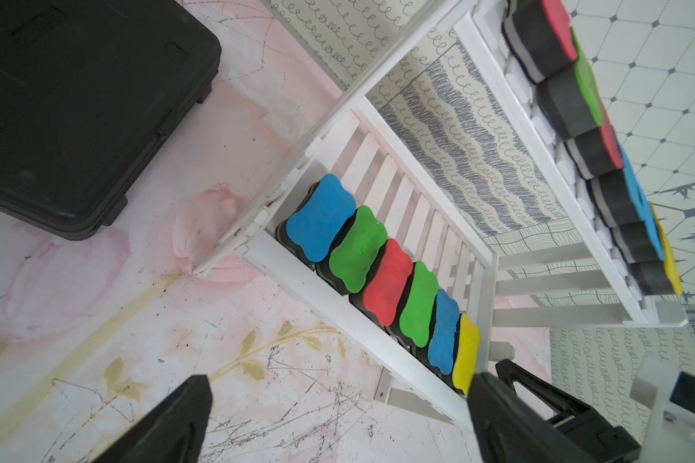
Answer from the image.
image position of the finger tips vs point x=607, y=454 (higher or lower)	Higher
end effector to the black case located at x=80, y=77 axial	180 millimetres
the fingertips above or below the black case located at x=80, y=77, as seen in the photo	Below
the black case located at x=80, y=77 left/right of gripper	Left
